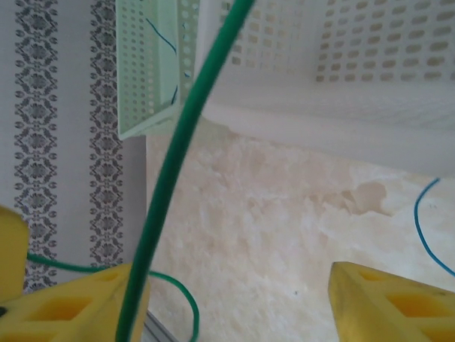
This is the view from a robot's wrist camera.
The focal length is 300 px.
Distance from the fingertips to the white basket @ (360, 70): 20.7 cm.
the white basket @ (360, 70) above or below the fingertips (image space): Above.
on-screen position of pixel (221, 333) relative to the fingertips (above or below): Below.
